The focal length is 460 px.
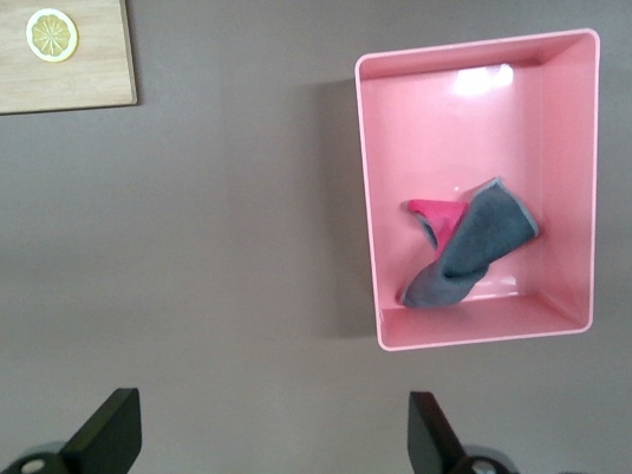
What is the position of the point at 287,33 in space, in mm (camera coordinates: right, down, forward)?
(-34, -242, 541)

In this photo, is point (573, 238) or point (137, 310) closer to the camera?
point (573, 238)

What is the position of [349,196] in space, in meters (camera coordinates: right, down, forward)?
(0.042, -0.051, 0.583)

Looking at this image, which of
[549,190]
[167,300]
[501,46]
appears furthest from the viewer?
[167,300]

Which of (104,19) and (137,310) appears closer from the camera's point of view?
(104,19)

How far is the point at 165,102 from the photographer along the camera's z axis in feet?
1.828

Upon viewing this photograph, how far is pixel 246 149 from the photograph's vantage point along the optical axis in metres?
0.570

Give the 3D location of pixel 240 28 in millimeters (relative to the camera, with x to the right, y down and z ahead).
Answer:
(-90, -248, 540)

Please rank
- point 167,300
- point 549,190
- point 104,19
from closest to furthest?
point 104,19, point 549,190, point 167,300

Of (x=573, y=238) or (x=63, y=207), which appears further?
(x=63, y=207)

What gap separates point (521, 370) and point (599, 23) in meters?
0.449

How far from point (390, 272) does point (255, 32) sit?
1.121 feet

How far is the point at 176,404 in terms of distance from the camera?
2.112 ft

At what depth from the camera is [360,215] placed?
1.929ft

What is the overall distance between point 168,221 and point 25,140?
0.205 m

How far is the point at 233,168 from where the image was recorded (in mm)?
574

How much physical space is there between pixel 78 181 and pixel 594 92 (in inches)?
23.67

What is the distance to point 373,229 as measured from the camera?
1.938 feet

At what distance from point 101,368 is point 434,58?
1.926 ft

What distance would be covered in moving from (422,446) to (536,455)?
654mm

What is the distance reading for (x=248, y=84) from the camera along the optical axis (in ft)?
1.815

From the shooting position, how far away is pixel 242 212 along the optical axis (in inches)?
23.07

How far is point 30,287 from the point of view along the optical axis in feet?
1.994
